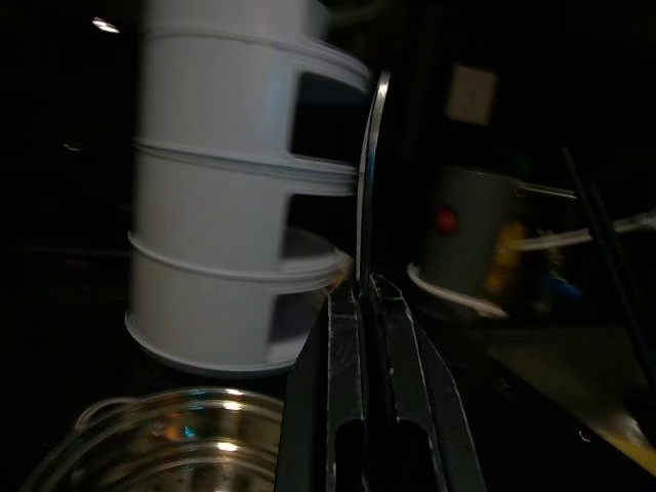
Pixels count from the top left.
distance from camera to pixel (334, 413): 66 millimeters
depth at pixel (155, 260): 388 millimeters
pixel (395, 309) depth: 86 millimeters
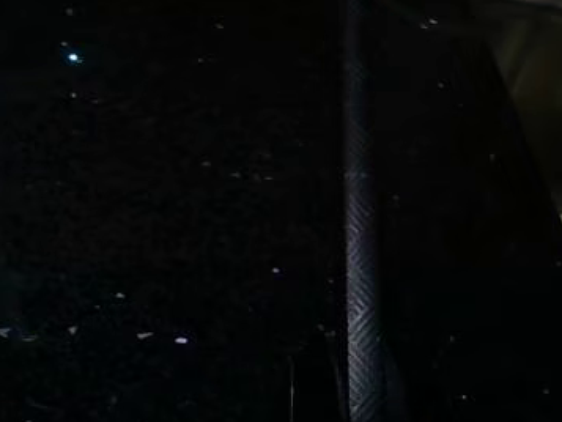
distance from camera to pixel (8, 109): 225 millimeters
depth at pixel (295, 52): 277 millimeters
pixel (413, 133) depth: 245 millimeters
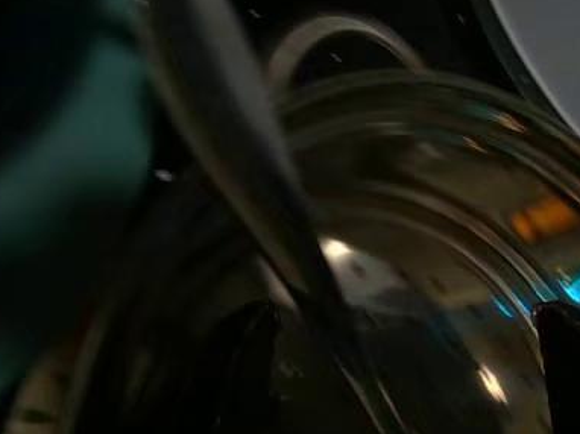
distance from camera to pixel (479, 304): 199 millimeters
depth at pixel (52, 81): 150 millimeters
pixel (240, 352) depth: 87 millimeters
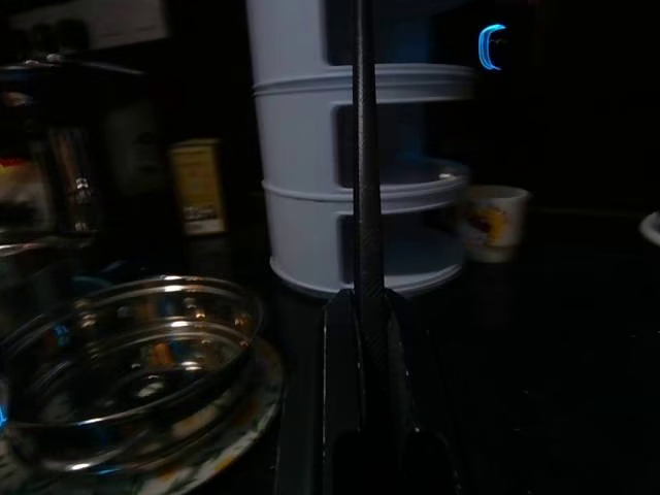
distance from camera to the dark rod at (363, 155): 108 millimeters
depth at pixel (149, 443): 213 millimeters
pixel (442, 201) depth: 406 millimeters
